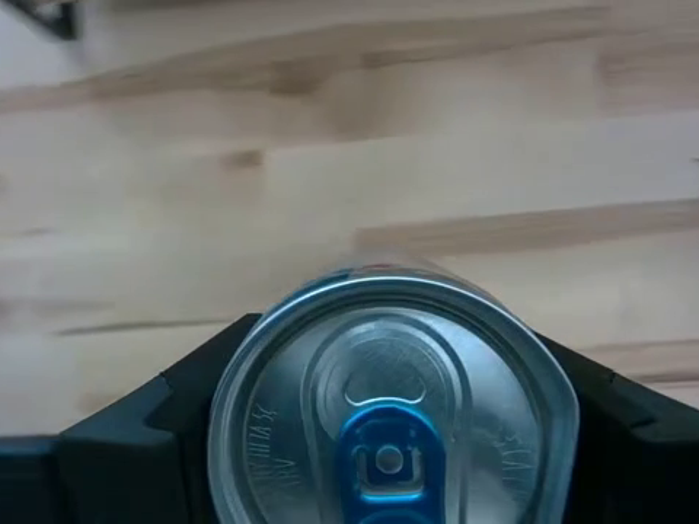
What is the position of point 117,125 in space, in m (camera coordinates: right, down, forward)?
(-0.121, -0.071, 0.241)

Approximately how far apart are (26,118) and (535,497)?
0.282 m

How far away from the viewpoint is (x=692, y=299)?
0.245 metres

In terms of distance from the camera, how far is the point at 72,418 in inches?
9.86

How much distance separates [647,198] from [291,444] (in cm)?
24.2

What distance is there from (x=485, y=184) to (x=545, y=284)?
6.0 centimetres

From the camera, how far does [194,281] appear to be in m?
0.246

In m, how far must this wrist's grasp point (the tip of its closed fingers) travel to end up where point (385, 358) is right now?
0.037

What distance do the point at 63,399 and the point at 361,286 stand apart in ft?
0.807

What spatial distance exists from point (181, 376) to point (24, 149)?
0.235 metres

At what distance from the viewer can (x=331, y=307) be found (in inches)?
2.88

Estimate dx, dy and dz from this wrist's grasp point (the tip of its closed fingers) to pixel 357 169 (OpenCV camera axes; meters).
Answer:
(-0.004, -0.065, 0.133)

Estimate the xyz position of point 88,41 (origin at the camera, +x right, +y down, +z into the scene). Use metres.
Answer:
(-0.135, -0.114, 0.239)

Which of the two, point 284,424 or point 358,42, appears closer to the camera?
point 284,424

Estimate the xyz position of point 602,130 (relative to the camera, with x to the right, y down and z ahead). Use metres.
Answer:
(0.128, -0.067, 0.241)

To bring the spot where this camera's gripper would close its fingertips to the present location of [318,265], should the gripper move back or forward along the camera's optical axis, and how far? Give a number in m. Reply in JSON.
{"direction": "forward", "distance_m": 0.135}

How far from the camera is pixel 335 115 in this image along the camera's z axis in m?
0.242

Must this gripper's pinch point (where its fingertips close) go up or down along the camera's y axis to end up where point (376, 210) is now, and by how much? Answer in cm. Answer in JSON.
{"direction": "up", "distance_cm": 4.4}

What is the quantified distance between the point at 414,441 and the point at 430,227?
184mm

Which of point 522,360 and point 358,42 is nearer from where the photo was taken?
point 522,360

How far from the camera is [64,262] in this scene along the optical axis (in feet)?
0.805

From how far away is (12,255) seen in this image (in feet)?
0.805

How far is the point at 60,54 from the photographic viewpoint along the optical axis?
0.239 meters

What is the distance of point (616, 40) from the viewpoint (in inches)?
9.41
